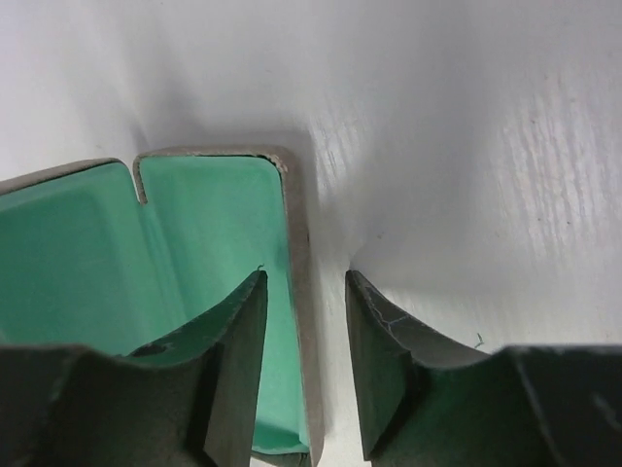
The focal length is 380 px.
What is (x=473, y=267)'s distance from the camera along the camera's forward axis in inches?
5.20

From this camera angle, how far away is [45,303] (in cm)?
12.0

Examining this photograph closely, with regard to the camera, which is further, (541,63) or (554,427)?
(541,63)

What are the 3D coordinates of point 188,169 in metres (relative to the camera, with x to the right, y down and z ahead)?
(-0.046, -0.024, 0.141)

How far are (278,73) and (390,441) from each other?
0.373 feet

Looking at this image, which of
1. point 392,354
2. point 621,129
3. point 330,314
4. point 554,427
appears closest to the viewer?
point 554,427

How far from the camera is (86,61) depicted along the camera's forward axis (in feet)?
0.51

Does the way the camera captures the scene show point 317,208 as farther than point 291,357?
No

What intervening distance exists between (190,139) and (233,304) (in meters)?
0.08

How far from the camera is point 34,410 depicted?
0.03 m

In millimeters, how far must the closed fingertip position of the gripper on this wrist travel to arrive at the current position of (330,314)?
24

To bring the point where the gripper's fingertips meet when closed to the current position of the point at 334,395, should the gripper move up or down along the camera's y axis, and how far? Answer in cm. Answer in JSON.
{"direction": "down", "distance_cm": 6.0}

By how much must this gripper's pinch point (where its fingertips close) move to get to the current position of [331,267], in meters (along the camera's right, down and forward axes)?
(0.010, -0.004, 0.003)

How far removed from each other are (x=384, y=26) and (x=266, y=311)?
0.343 ft

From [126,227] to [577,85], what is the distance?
0.15 metres

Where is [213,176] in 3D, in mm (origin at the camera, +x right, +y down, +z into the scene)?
(-36, -21, 139)

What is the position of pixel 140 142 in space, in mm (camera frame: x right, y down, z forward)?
(-73, -40, 163)

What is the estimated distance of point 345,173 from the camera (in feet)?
0.44

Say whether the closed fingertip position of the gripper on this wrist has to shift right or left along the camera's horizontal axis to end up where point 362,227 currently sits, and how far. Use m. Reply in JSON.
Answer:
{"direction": "right", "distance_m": 0.021}

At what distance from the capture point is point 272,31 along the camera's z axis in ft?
0.41

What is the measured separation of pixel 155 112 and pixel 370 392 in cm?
13.3

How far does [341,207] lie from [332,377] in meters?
0.09

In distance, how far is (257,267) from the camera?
151 millimetres

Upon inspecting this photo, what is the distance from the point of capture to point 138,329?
152 mm

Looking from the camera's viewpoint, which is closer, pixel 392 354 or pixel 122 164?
pixel 392 354

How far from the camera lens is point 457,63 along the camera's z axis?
0.359 feet

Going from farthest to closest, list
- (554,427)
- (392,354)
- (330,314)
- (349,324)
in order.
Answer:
1. (330,314)
2. (349,324)
3. (392,354)
4. (554,427)
